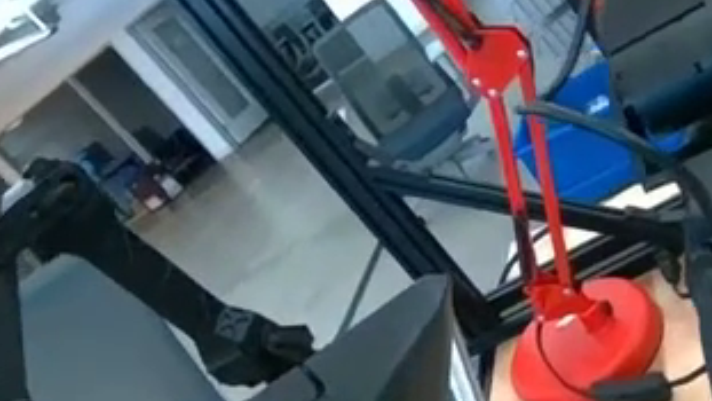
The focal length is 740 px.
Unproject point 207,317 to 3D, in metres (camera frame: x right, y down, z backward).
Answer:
(-0.158, 0.128, -0.869)

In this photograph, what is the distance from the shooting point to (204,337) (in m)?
0.874

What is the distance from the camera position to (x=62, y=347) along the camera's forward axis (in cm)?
156.1

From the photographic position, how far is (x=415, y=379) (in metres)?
0.081

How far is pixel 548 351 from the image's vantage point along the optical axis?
0.647 meters

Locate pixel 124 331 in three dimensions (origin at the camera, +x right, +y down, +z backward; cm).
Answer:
(-42.8, 24.8, -153.3)

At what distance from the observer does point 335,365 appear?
7.6 centimetres

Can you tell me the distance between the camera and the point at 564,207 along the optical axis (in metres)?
0.673

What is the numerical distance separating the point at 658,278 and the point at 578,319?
0.091 m

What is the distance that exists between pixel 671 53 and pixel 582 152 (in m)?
2.087

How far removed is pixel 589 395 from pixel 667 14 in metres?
0.342

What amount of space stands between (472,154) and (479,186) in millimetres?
2934

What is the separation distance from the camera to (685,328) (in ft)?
1.921

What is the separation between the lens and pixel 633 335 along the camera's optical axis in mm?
592

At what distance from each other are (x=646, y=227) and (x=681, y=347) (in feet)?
0.426

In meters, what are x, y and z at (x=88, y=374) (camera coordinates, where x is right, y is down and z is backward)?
(-0.504, 0.335, -1.569)

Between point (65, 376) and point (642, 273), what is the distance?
124.4 cm

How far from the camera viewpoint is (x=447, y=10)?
1.681 feet
